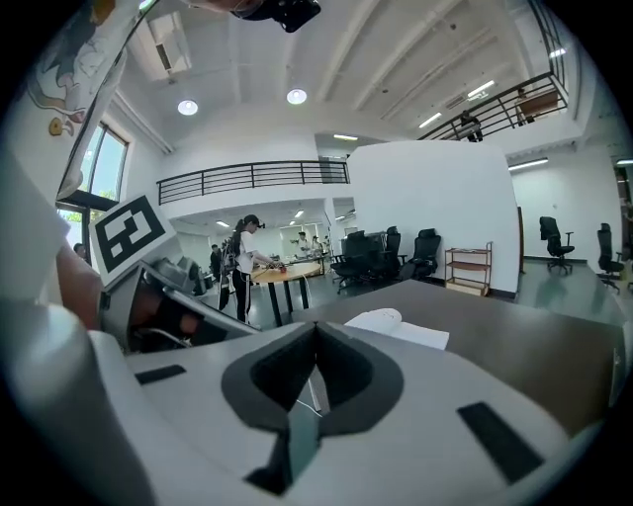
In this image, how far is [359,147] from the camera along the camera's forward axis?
12.540 ft

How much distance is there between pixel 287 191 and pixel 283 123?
97.05 inches

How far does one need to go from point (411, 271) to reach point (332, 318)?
2.019 m

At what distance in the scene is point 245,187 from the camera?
392.1cm

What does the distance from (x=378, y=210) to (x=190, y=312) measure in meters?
4.067

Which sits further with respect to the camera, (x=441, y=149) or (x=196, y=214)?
(x=196, y=214)

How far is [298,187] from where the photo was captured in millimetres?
4274

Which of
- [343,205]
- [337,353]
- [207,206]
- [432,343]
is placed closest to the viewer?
[337,353]

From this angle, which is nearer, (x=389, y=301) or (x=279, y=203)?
(x=389, y=301)

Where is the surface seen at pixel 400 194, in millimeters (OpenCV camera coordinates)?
(1830, -1247, 2911)

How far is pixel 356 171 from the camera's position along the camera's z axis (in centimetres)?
414.1

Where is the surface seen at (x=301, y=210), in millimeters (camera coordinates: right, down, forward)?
(-517, -1367, 4856)

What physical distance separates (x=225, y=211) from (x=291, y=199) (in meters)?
2.074

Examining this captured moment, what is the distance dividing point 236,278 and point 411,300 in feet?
5.986

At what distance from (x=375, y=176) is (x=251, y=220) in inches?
127.28

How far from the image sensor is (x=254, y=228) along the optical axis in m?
2.037

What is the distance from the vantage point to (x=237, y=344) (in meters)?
0.068

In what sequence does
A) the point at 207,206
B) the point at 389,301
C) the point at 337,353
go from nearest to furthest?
the point at 337,353, the point at 389,301, the point at 207,206

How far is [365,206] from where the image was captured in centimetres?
405.9

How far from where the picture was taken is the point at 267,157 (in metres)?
3.998

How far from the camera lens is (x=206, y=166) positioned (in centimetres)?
355.3

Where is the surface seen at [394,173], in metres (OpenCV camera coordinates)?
(1.750, -1.755, 2.930)

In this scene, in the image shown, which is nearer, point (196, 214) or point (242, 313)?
point (242, 313)
